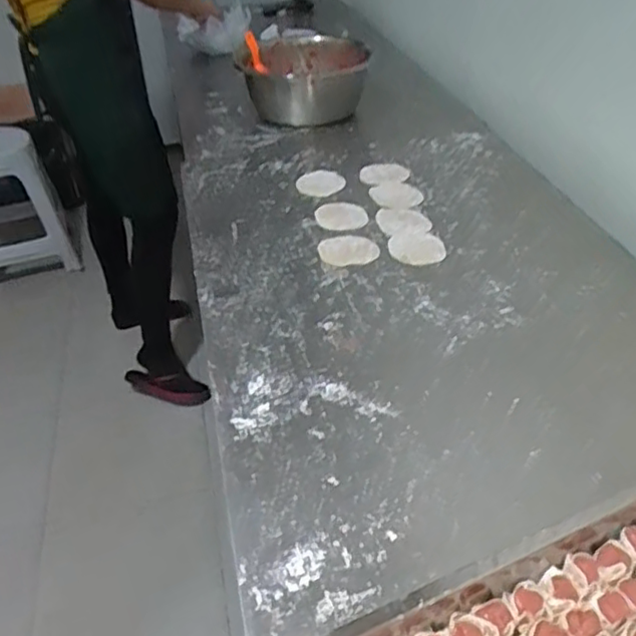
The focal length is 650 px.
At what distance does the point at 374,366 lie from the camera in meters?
0.748

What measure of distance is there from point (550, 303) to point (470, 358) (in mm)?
155

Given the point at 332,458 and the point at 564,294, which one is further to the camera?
the point at 564,294

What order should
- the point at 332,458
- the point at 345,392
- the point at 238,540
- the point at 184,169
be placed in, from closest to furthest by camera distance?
1. the point at 238,540
2. the point at 332,458
3. the point at 345,392
4. the point at 184,169

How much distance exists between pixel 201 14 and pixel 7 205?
3.813 feet

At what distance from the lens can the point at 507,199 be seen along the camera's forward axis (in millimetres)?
1021

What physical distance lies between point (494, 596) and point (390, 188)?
691mm

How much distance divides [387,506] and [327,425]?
116 mm

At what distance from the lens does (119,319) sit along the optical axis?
1984 millimetres

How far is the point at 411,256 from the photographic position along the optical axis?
2.988ft

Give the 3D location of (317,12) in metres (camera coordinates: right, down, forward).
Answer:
(-0.002, -0.931, 1.983)

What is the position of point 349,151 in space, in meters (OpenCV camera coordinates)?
(0.055, -0.290, 1.137)

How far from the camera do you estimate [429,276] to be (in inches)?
34.34

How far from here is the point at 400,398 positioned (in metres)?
0.707

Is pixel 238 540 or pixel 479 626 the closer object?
pixel 479 626

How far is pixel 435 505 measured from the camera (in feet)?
1.976

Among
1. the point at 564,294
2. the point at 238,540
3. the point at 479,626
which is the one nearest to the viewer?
the point at 479,626

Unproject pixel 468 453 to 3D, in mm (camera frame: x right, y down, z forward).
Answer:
(150, 135, 645)

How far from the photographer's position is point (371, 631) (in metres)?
0.471

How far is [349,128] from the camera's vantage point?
119.3 centimetres

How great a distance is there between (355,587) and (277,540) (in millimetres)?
80

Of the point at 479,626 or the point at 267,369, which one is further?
the point at 267,369

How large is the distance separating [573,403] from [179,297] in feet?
4.814
